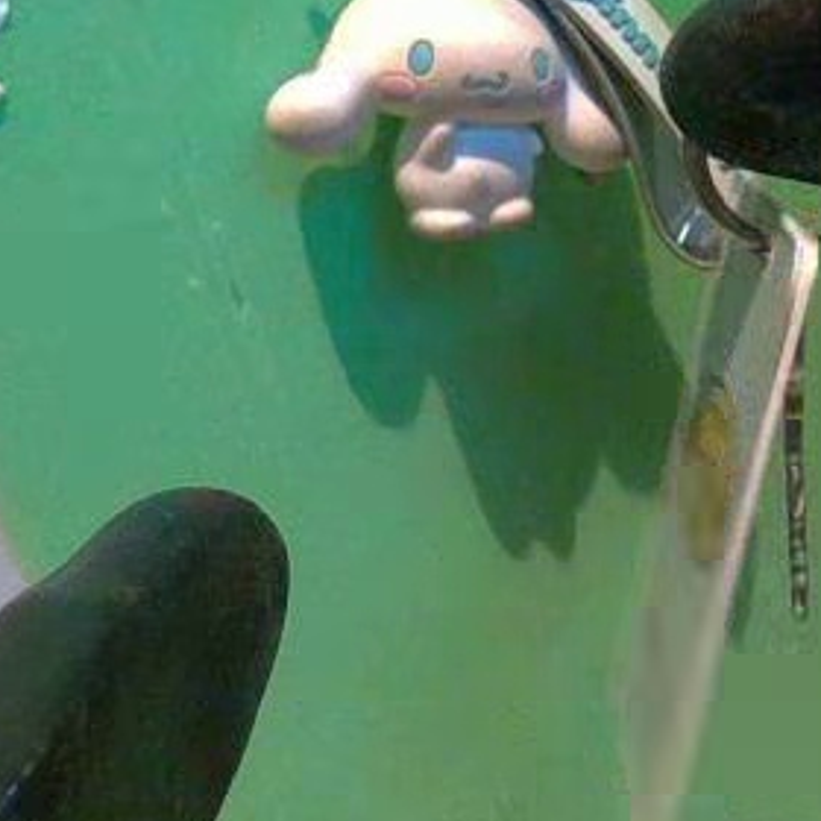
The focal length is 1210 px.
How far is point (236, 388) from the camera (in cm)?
20.5
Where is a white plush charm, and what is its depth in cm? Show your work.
Location: (441, 48)
Edges: (341, 19), (533, 179)
Size in pixels = √((533 - 341)² + (179 - 19)²) = 250 px
True size ≈ 3.7 cm
Depth = focal length × true size / size in pixels = 1210 × 3.7 / 250 = 17.9 cm
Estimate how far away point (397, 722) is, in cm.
25.0
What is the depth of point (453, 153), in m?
0.18
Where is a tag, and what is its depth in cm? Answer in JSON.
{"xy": [755, 303], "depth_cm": 15.1}
